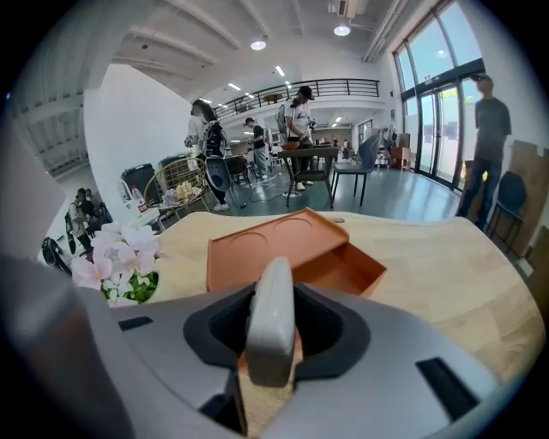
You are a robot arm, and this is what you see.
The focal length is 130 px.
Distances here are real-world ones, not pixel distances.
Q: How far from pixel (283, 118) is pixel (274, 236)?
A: Looks like 207.6 cm.
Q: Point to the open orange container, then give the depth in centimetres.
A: (257, 255), 21.4 cm
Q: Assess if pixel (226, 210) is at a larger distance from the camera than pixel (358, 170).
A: yes
